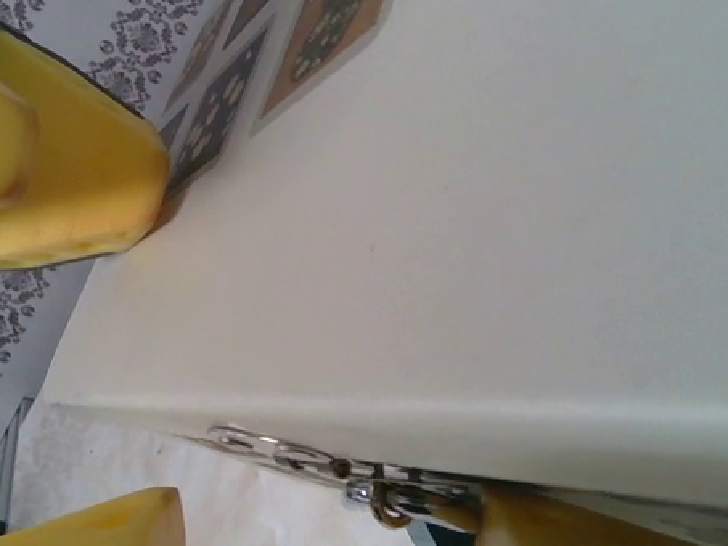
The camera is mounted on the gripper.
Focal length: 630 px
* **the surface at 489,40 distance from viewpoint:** 61 millimetres.
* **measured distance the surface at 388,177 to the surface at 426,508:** 51 millimetres.
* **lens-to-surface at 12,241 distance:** 136 millimetres.
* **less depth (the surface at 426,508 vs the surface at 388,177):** The surface at 388,177.
